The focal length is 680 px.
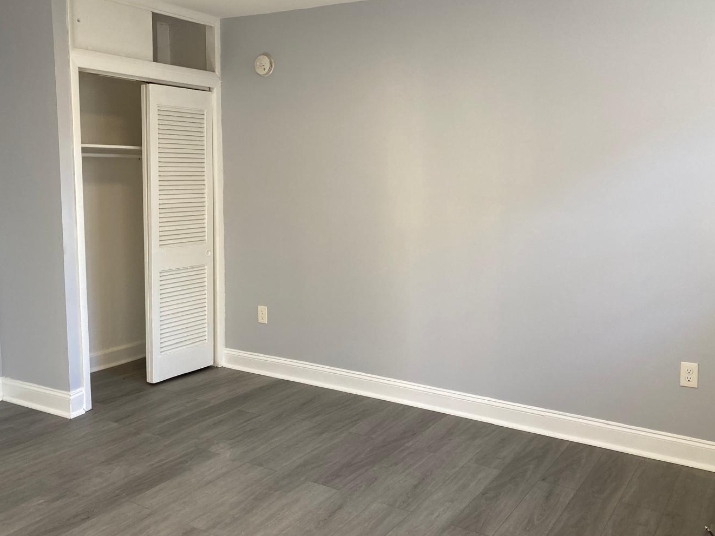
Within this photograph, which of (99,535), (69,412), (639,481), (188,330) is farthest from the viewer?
(188,330)

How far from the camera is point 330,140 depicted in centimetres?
422

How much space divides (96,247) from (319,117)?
1784 millimetres

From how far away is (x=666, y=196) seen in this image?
10.7 ft

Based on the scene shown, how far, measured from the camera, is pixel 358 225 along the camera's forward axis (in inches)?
165

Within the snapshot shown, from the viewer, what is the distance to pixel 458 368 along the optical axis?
394 cm

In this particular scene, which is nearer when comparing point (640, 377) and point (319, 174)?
point (640, 377)

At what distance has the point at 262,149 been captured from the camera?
450cm

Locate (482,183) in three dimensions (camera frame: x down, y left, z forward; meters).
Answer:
(-0.46, -0.68, 3.73)

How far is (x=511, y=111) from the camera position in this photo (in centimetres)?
362

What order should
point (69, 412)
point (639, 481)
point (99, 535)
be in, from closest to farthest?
1. point (99, 535)
2. point (639, 481)
3. point (69, 412)

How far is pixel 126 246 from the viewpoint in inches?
191

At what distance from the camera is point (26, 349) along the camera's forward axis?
3945mm

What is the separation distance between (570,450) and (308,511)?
1431 mm

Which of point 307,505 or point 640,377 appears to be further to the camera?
point 640,377

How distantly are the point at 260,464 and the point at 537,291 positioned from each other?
5.52 ft

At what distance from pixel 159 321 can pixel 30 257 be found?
0.88m

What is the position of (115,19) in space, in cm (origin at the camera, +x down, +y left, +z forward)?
(-141, 138, 384)

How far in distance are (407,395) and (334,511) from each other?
135 cm

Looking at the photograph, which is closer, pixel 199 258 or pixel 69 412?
pixel 69 412

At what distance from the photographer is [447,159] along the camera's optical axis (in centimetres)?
383

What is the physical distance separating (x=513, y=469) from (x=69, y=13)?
3.26m

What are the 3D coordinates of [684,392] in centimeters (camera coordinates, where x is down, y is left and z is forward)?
(60, -157, 332)
